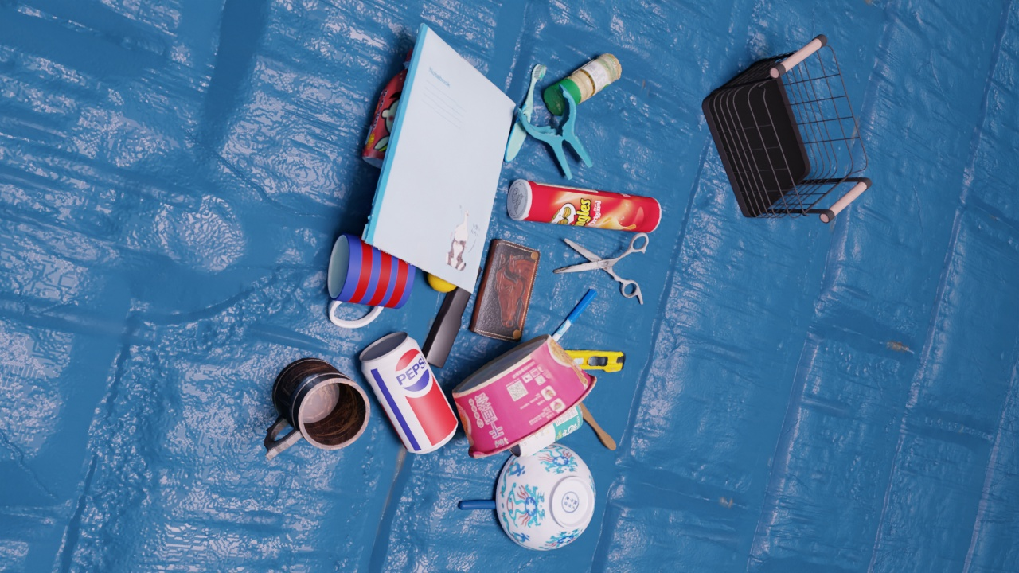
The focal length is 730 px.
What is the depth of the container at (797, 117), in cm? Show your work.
Edge pixels: (763, 59), (826, 222)
Actual size ≈ 26.0 cm
Apparent size = sqrt((826 - 763)^2 + (222 - 59)^2) = 175 px
Depth = focal length * actual size / apparent size = 730 * 26.0 / 175 = 108.5 cm
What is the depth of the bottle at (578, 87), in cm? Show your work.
Edge pixels: (546, 106), (618, 61)
Actual size ≈ 11.2 cm
Apparent size = sqrt((618 - 546)^2 + (106 - 61)^2) = 85 px
Depth = focal length * actual size / apparent size = 730 * 11.2 / 85 = 96.2 cm
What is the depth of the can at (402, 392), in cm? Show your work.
Edge pixels: (379, 338), (439, 448)
Actual size ≈ 14.6 cm
Apparent size = sqrt((439 - 379)^2 + (448 - 338)^2) = 125 px
Depth = focal length * actual size / apparent size = 730 * 14.6 / 125 = 85.3 cm
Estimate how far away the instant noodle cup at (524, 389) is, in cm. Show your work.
Edge pixels: (469, 453), (596, 377)
Actual size ≈ 17.7 cm
Apparent size = sqrt((596 - 469)^2 + (453 - 377)^2) = 148 px
Depth = focal length * actual size / apparent size = 730 * 17.7 / 148 = 87.3 cm
